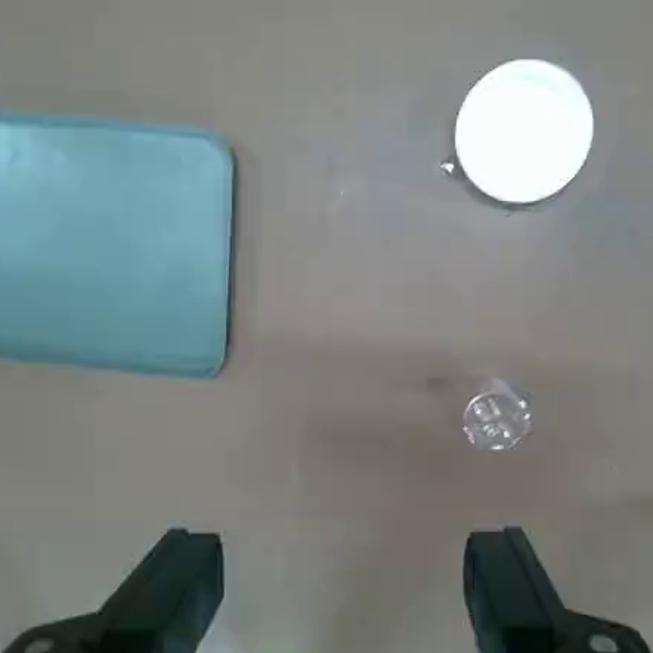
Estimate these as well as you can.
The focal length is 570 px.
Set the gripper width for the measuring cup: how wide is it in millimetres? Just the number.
69

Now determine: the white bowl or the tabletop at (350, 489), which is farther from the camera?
tabletop

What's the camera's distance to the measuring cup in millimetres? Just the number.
605

